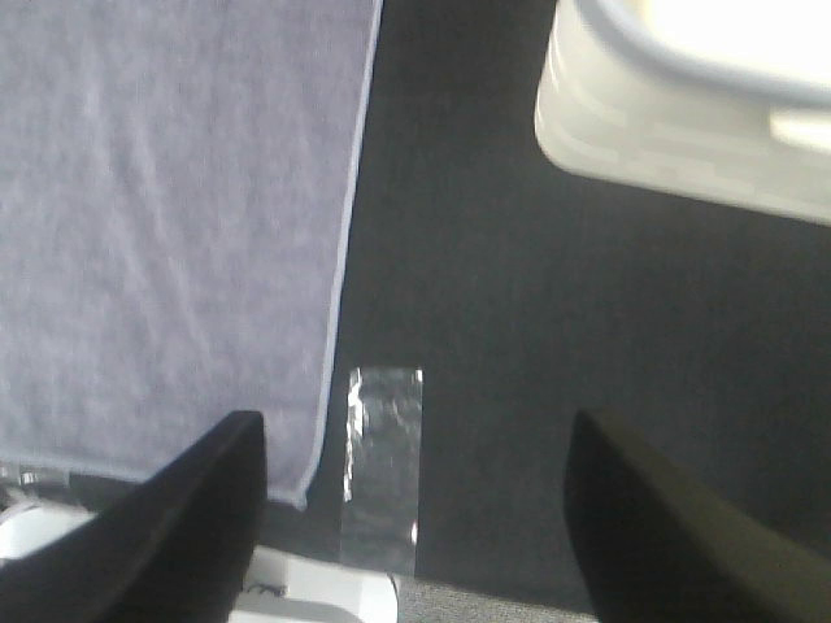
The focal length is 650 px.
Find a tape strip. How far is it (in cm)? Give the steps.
Location: (379, 467)
Edge pixels: (377, 568), (385, 368)
Size in pixels = sqrt((385 - 377)^2 + (568 - 368)^2) = 200 px
Actual size: about 11.6 cm
Distance from the camera = focal length * actual size / size in pixels = 650 * 11.6 / 200 = 37.7 cm
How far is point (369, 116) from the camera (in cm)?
40.3
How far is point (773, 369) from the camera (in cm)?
38.6
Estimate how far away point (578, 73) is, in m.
0.244
